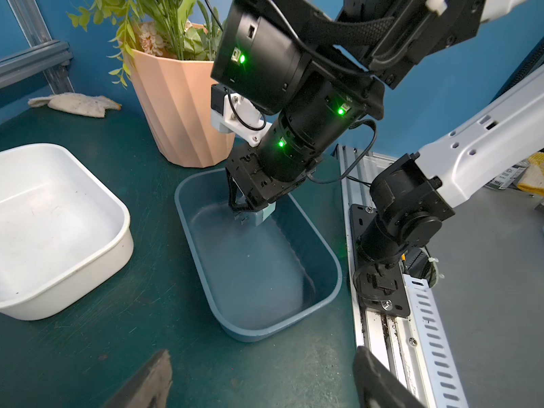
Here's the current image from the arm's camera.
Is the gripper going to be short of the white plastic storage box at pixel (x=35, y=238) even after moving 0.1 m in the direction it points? yes
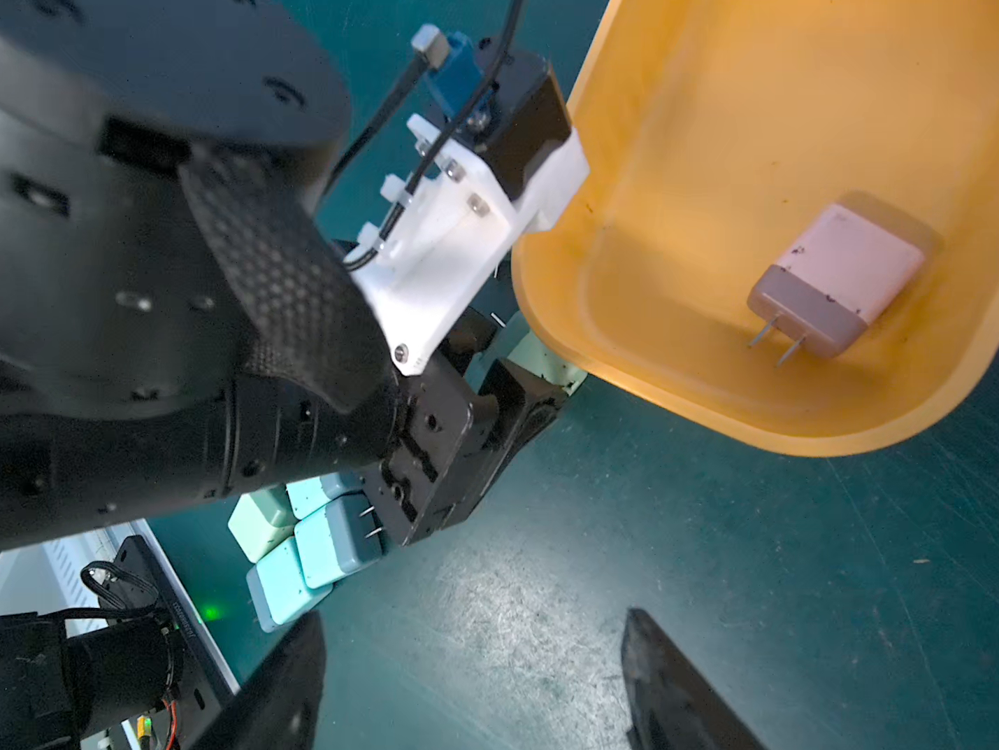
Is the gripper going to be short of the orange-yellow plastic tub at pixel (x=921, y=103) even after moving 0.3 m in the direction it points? no
